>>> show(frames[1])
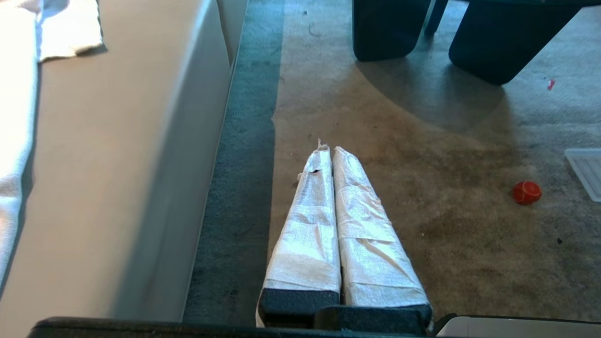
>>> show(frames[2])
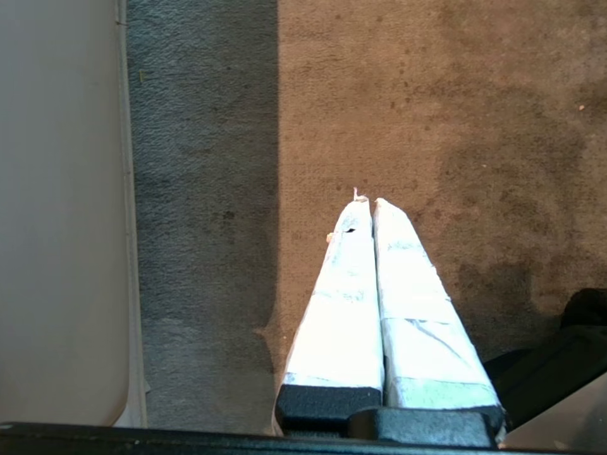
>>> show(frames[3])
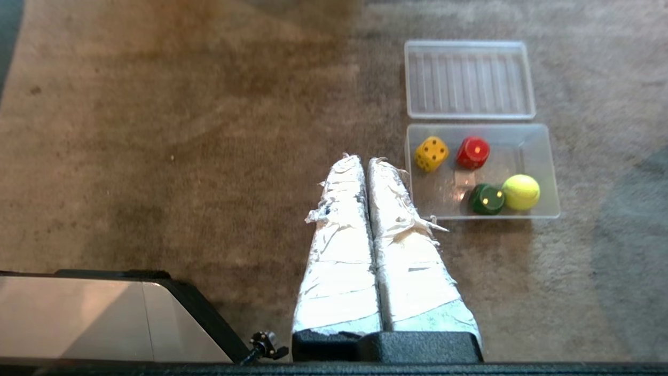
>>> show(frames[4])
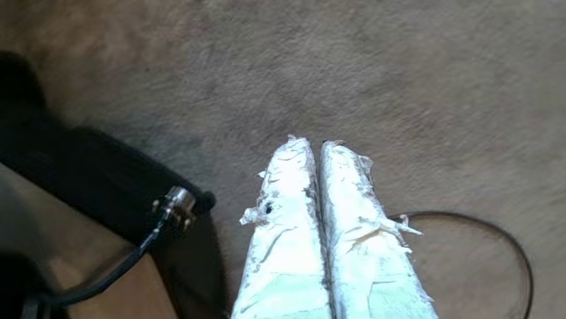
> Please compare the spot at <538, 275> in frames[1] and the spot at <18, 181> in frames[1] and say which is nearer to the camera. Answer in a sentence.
It's the spot at <18, 181> in frames[1].
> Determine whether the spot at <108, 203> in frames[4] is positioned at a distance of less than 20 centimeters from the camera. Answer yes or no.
No.
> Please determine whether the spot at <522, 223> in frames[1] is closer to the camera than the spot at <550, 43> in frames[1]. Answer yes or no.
Yes.
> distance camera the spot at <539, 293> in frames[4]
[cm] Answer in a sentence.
It's roughly 70.6 centimeters from the lens.
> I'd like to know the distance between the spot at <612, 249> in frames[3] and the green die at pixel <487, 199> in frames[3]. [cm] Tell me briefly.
28.6 centimeters or so.
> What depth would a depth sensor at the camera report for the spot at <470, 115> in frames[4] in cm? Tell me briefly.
Maybe 55.3 centimeters.
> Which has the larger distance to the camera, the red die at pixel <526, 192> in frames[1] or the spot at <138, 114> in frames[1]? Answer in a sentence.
The more distant is the red die at pixel <526, 192> in frames[1].
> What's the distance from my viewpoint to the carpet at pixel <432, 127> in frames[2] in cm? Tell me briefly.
Close to 54.4 centimeters.
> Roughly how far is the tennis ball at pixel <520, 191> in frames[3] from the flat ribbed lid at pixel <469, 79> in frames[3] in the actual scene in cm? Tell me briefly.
Around 27.6 centimeters, point to point.
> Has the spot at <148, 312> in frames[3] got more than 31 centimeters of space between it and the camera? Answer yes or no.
Yes.
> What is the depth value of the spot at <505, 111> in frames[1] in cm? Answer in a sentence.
It's 107.2 centimeters away.
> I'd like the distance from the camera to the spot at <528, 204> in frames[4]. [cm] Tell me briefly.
Around 62.1 centimeters.
